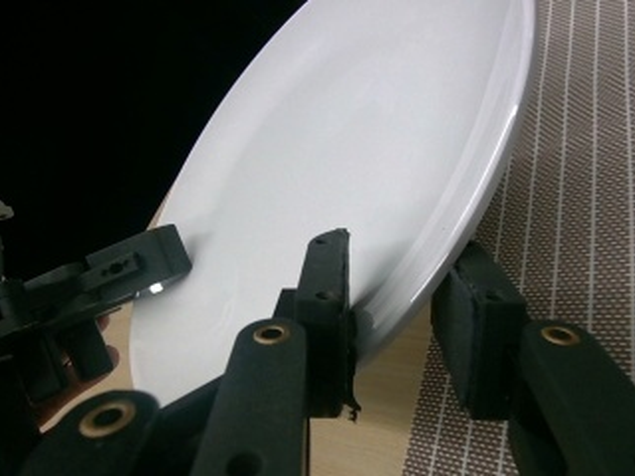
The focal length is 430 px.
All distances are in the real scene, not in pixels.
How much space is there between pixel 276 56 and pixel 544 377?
0.212 m

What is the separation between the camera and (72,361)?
21.2 centimetres

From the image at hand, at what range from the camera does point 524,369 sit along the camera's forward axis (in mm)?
66

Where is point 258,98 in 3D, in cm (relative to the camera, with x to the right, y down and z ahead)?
(-3.1, -7.5, 23.5)

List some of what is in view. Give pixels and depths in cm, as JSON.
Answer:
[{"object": "plate", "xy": [352, 149], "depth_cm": 17.3}]

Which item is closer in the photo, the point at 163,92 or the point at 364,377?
the point at 364,377

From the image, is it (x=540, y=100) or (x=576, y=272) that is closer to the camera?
(x=576, y=272)

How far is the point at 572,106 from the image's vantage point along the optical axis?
0.626 ft

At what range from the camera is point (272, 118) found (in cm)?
22.7

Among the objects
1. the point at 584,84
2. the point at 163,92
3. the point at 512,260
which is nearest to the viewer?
the point at 512,260

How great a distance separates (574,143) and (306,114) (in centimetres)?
12.2

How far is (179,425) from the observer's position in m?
0.065

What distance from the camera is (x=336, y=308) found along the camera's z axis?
0.074 m

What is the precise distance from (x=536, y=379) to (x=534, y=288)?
0.109 m

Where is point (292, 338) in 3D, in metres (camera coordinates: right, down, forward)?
(-0.004, 0.016, 0.069)

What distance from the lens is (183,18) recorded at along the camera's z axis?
1.486 meters

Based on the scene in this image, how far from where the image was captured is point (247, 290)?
185 millimetres

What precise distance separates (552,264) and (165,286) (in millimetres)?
174
